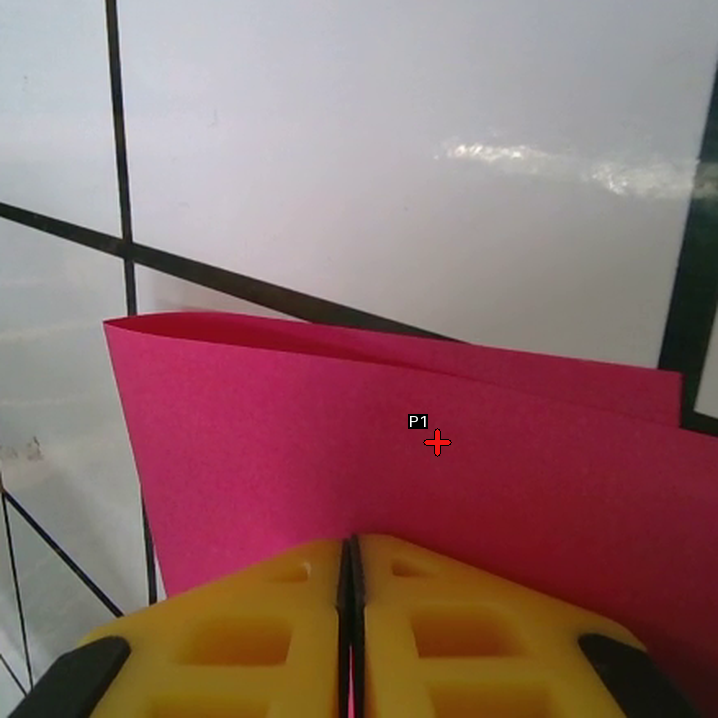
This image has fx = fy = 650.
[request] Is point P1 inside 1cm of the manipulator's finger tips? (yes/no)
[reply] no
